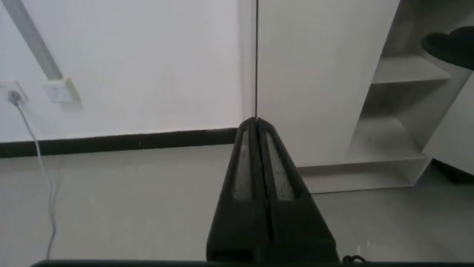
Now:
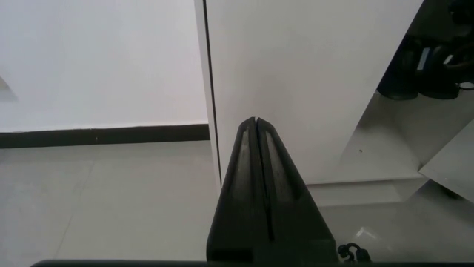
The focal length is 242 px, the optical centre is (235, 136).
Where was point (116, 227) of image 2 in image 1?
[162, 213]
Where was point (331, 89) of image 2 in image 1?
[343, 76]
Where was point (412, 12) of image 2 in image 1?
[393, 19]
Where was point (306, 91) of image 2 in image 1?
[325, 78]
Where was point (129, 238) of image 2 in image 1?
[174, 222]
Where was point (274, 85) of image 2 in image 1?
[302, 74]
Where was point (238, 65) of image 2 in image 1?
[279, 59]
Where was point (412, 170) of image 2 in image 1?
[414, 152]
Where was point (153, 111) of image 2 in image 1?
[191, 117]
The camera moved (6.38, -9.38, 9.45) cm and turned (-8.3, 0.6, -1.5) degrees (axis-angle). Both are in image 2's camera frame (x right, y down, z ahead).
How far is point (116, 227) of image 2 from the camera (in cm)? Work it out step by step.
Same point in image 1: (162, 213)
Lens distortion: small
With the camera's turn undone = (162, 213) rotated by (8.3, -0.6, 1.5) degrees = (160, 174)
Shift in y = 174 - 227 = -53 px
Pixels from centre = 174 - 136 = 38 px
Depth = (focal length * move down - pixels from centre * move ahead) / shift = (242 * (-9.38) - 38 * 9.45) / (-53) = (-2269.96 - 359.1) / (-53) = -2629.06 / (-53) = 49.6 cm
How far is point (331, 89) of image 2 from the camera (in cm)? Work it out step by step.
Same point in image 1: (343, 76)
Lens distortion: small
With the camera's turn undone = (343, 76) rotated by (8.3, -0.6, 1.5) degrees = (347, 41)
Shift in y = 41 - 89 = -48 px
Pixels from centre = 41 - 136 = -95 px
Depth = (focal length * move down - pixels from centre * move ahead) / shift = (242 * (-9.38) - (-95) * 9.45) / (-48) = (-2269.96 - (-897.75)) / (-48) = -1372.21 / (-48) = 28.6 cm
